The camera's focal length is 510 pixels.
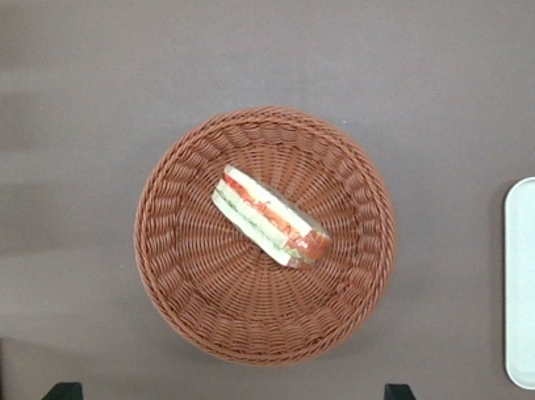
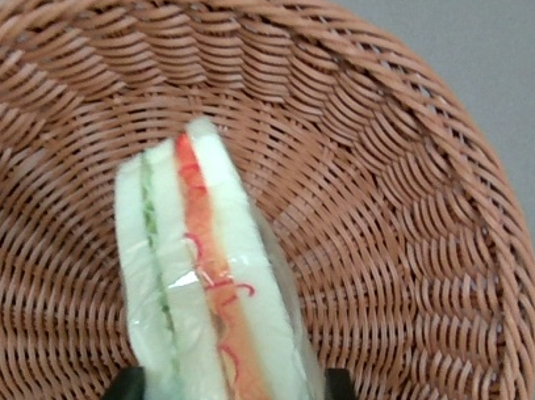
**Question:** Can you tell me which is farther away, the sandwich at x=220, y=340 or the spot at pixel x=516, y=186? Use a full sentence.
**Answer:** Comparing the sandwich at x=220, y=340 with the spot at pixel x=516, y=186, the object at greater depth is the spot at pixel x=516, y=186.

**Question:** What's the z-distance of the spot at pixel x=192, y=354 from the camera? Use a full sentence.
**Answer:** Along the camera's viewing axis, the spot at pixel x=192, y=354 is 0.152m out.

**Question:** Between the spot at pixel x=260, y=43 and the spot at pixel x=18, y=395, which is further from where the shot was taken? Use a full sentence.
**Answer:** Comparing how far the spot at pixel x=18, y=395 and the spot at pixel x=260, y=43 are from the camera, the farther is the spot at pixel x=18, y=395.

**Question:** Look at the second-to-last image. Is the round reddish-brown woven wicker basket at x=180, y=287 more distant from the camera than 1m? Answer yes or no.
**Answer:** No.

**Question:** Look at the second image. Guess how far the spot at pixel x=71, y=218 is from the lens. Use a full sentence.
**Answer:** In camera coordinates, the spot at pixel x=71, y=218 has a depth of 0.235m.

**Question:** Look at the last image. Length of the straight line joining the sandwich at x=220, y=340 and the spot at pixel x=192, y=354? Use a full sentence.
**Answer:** As the crow flies, the sandwich at x=220, y=340 to the spot at pixel x=192, y=354 is 0.009m.

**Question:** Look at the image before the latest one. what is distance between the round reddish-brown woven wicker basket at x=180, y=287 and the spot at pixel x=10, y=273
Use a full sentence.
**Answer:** A string stretched from the round reddish-brown woven wicker basket at x=180, y=287 to the spot at pixel x=10, y=273 would measure 0.221m.

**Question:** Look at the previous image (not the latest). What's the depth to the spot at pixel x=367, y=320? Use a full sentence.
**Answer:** From the lens, the spot at pixel x=367, y=320 is about 0.626m away.

